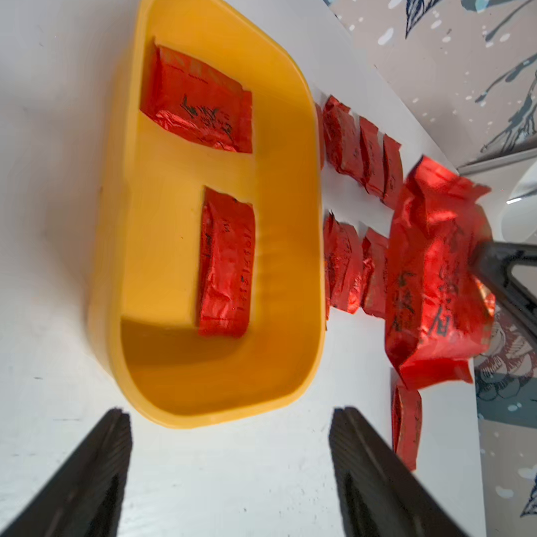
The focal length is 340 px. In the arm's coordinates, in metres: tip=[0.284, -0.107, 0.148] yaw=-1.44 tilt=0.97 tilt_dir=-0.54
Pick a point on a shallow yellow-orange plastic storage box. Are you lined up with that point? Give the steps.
Shallow yellow-orange plastic storage box: pixel (160, 172)
Where the gripper would land if it went straight down: (122, 383)
Offset right in the image ≈ 0.047 m
Offset up in the image ≈ 0.123 m
Image right, in the arm's axes = (cos(yaw), sin(yaw)) = (cos(-1.44), sin(-1.44)) = (0.130, -0.991)
Image up, in the arm's axes = (-sin(yaw), cos(yaw)) = (0.991, 0.130)
Move = offset right · image right + offset up · image up = 0.047 · (0.130, -0.991) + 0.123 · (0.991, 0.130) = (0.128, -0.031) m
Target = tip + move = (0.284, -0.107) + (0.128, -0.031) = (0.412, -0.138) m
Length of the move = √(0.128² + (-0.031)²) = 0.132 m
Lined up (within 0.02 m)? 0.132 ≥ 0.02, so no
